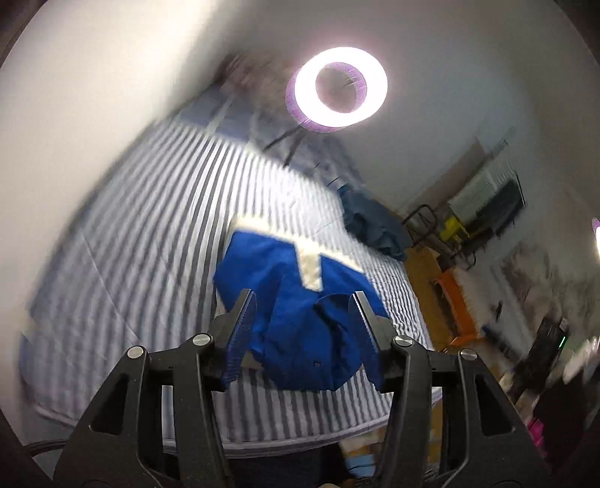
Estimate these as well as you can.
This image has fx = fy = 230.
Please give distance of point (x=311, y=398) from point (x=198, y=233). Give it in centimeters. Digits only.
36.7
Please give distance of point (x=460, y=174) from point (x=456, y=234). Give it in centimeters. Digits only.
72.7
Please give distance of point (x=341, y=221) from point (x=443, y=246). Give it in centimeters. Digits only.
222.7
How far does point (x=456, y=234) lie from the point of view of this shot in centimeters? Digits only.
228.8
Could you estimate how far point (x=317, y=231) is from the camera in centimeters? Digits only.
67.0
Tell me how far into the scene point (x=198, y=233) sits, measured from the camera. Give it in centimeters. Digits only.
41.7
